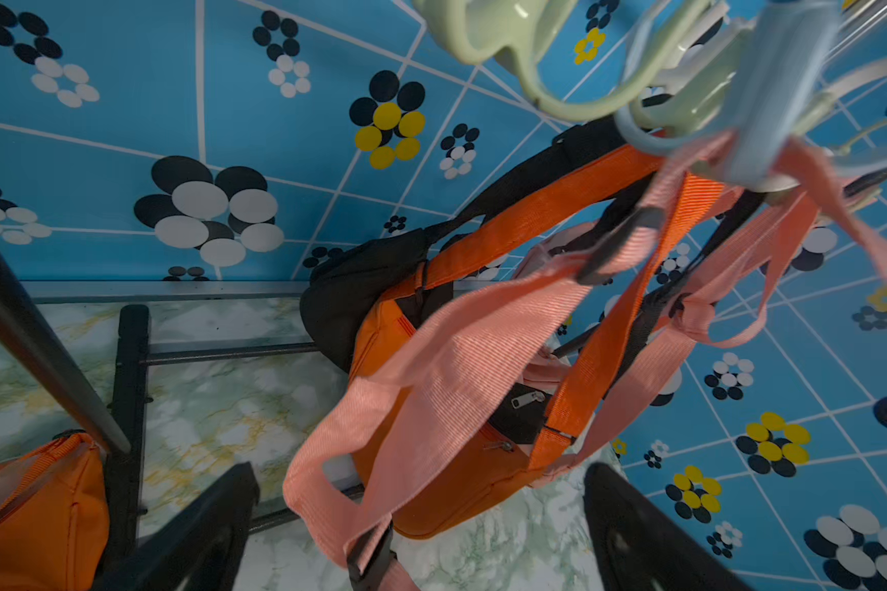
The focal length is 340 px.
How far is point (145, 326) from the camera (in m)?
0.401
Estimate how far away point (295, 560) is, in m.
0.377
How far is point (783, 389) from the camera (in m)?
0.561
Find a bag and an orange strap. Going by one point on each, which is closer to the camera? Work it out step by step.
Bag: pixel (6, 532), depth ~ 28.7 cm
Orange strap: pixel (599, 179), depth ~ 21.8 cm
Depths: 21.8 < 28.7
Closer: orange strap
